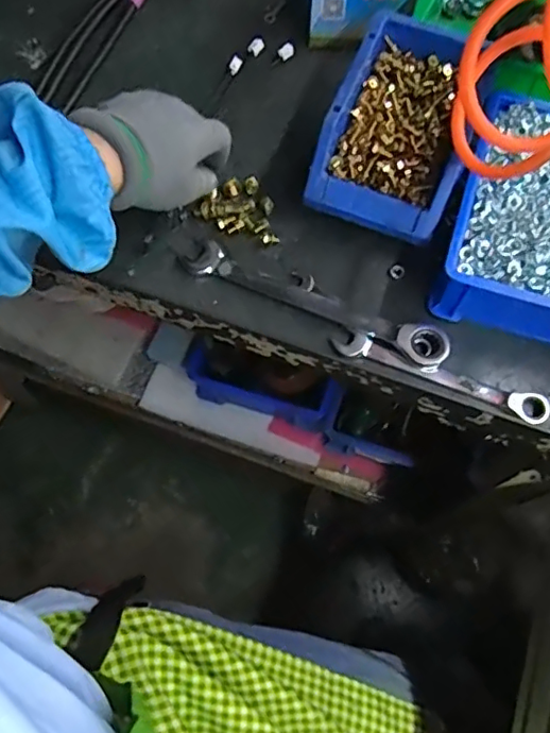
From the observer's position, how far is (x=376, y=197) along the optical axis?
49.7cm

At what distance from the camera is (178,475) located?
3.838 ft

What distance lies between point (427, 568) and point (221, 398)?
0.476 m

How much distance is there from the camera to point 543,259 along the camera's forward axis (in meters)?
0.446

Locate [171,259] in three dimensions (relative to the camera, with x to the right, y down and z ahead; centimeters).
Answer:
(-9.0, -9.2, 52.2)

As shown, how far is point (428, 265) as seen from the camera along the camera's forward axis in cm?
51.0

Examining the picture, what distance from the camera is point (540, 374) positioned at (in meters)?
0.481

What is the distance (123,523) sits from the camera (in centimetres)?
114.8

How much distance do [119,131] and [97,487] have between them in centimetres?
92.9

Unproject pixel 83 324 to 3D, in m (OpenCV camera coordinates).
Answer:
(-0.293, -0.064, 0.922)

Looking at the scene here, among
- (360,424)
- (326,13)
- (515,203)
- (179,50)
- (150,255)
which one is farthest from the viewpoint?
(360,424)

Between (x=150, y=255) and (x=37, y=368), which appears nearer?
(x=150, y=255)

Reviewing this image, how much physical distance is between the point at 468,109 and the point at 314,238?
20.8 cm

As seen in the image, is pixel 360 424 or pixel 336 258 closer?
pixel 336 258

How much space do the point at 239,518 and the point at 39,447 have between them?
0.412 m

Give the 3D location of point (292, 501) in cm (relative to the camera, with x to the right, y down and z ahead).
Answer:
(3.3, 25.5, 111.7)

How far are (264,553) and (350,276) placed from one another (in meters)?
0.760

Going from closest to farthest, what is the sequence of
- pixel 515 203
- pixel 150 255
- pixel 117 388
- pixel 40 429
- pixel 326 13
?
pixel 515 203
pixel 150 255
pixel 326 13
pixel 117 388
pixel 40 429

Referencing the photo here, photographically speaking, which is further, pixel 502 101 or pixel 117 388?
pixel 117 388

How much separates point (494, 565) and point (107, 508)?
0.735 meters

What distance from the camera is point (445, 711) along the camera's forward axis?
0.631m

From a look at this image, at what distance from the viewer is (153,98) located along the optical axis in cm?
43.5

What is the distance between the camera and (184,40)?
649mm
